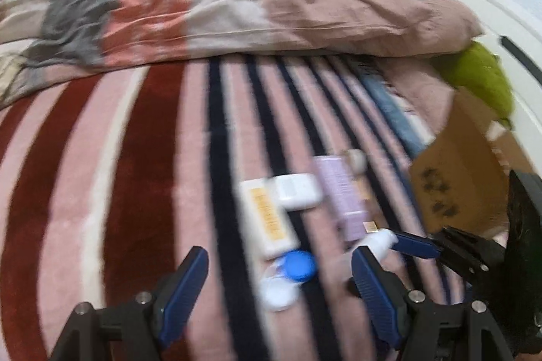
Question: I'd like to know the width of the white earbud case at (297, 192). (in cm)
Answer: 4.0 cm

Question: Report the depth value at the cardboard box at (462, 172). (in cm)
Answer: 23.6 cm

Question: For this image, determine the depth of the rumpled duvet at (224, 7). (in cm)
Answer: 32.5 cm

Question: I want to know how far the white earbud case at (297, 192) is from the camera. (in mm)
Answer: 248 mm

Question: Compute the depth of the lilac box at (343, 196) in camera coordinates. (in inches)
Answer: 9.8 in

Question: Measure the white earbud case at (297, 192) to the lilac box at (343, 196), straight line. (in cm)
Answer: 5.0 cm

